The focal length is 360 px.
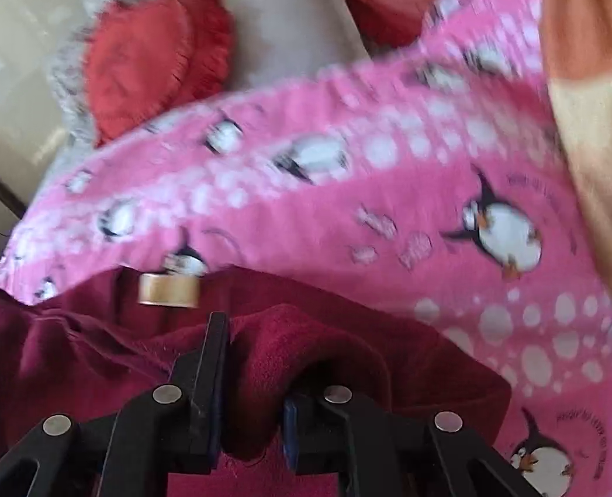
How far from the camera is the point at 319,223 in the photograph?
20.5cm

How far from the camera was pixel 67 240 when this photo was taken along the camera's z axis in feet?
1.018

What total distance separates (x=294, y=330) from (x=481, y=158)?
14.8 centimetres

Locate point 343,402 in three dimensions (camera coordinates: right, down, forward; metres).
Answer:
(0.010, 0.036, 0.079)

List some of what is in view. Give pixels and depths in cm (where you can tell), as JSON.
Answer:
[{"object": "tan neck label", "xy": [168, 289], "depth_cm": 20.4}, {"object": "orange patterned blanket", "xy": [594, 100]}, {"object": "white pillow", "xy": [290, 12], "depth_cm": 53.0}]

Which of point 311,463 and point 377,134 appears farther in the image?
point 377,134

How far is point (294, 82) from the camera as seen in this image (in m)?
0.301

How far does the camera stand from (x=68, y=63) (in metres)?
0.694

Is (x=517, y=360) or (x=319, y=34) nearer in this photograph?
(x=517, y=360)

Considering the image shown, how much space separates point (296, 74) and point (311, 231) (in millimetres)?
449

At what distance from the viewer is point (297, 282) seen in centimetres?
18.4

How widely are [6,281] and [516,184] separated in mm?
537

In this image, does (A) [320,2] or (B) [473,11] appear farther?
(A) [320,2]

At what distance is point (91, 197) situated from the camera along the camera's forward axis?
1.085 ft

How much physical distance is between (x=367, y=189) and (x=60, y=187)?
1.219 feet

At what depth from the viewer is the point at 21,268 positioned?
33.4 cm

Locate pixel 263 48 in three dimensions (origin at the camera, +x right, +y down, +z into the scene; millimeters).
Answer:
(-61, -337, 539)

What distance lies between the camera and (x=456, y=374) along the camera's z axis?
0.444 ft
